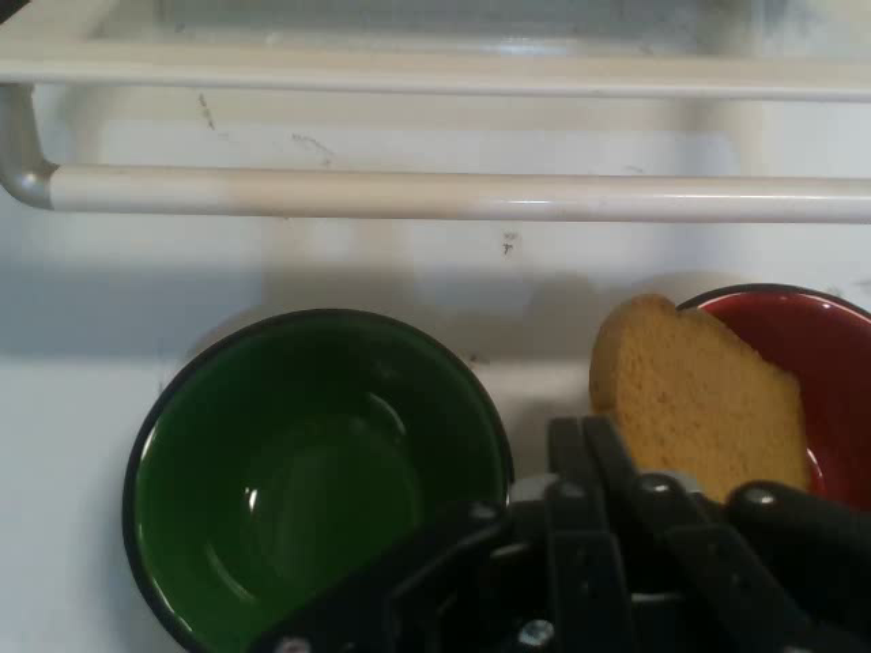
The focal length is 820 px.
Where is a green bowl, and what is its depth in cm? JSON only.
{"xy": [315, 475], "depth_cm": 38.7}
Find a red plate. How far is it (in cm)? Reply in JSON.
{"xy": [803, 340], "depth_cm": 38.7}
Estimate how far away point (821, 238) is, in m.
0.461
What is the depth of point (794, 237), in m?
0.460
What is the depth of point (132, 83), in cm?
30.2
